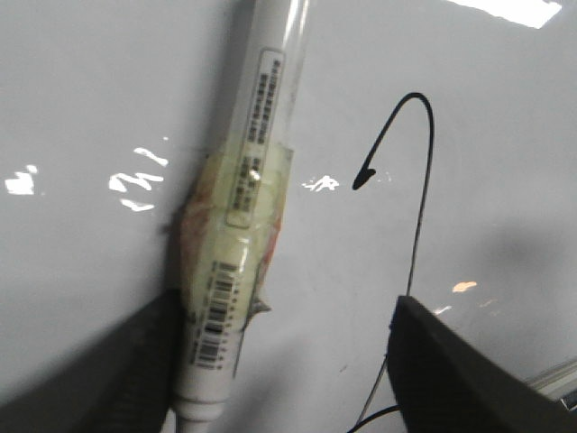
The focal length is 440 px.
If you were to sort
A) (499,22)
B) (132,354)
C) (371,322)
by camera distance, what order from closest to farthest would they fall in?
1. (132,354)
2. (371,322)
3. (499,22)

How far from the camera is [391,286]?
0.595 ft

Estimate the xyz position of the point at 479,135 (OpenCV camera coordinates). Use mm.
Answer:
(85, -28, 201)

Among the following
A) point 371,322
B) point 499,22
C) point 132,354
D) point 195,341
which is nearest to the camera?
point 132,354

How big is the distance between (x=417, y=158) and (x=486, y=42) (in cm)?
6.3

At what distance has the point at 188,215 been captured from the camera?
0.399 ft

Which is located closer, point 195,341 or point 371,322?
point 195,341

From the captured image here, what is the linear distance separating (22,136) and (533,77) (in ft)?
0.715

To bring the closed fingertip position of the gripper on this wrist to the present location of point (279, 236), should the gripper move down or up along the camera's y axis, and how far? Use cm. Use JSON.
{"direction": "up", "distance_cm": 2.0}

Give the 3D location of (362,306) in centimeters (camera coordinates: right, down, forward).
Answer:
(2.9, 4.2, 17.4)

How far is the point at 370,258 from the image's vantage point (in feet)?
0.567

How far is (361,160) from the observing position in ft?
0.540

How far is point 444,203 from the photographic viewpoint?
19.3cm

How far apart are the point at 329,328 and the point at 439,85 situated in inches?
4.20

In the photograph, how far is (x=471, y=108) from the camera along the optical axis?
196 millimetres

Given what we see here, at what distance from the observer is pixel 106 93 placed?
11.4cm

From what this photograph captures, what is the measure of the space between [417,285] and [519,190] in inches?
3.17

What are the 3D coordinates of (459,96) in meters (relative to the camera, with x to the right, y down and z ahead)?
(0.072, -0.043, 0.190)

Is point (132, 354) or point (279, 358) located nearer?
point (132, 354)

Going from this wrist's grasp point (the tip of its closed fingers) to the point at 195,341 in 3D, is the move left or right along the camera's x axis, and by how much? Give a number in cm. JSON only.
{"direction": "left", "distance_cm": 2.2}

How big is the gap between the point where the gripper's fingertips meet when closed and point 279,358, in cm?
4.4

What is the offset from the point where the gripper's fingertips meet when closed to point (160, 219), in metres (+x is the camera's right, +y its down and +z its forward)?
(-0.036, -0.027, 0.009)

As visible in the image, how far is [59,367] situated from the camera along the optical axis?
0.375ft

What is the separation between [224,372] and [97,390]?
0.043m

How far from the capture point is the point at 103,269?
0.118m

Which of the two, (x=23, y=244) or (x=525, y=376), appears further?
(x=525, y=376)
